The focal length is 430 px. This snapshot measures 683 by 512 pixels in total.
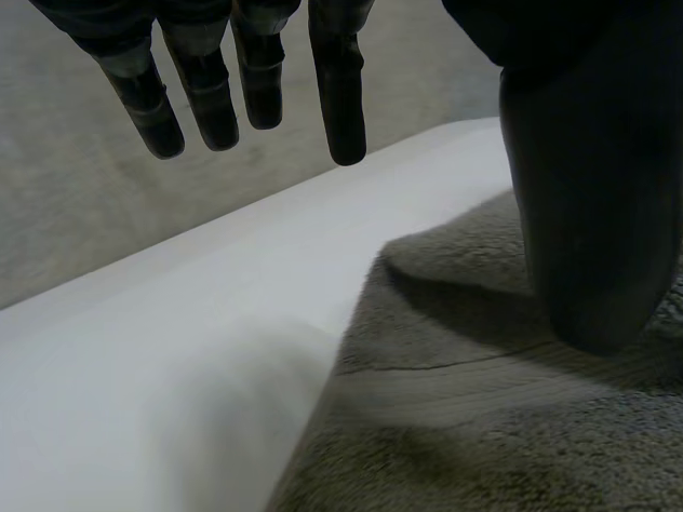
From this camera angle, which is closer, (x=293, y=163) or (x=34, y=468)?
(x=34, y=468)

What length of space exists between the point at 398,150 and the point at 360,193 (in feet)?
0.713

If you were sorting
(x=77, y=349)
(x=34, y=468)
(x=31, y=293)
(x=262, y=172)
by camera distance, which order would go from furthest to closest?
(x=262, y=172), (x=31, y=293), (x=77, y=349), (x=34, y=468)

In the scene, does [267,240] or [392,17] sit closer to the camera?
[267,240]

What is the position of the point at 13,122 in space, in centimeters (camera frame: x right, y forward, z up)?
(-39.1, 50.4, 15.9)

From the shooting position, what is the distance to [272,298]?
40.8cm

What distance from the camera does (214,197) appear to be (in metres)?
0.659

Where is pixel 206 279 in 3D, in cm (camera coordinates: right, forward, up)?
(-15.1, 47.7, -2.6)

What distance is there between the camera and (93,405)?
0.326 meters

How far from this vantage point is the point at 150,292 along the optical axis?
47.5 centimetres

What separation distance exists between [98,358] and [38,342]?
0.096 metres

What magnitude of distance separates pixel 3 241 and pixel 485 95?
0.957 metres

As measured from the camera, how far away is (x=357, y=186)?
662mm

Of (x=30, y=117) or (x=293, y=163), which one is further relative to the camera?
(x=293, y=163)

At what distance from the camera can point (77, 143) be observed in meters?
0.544

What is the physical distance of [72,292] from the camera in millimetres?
520

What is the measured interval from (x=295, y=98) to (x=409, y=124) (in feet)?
0.874

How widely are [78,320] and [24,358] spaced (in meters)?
0.060

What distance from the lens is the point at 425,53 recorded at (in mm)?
861

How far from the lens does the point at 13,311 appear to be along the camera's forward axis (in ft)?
1.670

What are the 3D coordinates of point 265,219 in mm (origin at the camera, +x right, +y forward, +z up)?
(-109, 610, 52)

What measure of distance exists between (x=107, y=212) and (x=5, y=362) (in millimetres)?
237

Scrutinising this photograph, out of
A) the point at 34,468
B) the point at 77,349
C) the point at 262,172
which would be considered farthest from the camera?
the point at 262,172
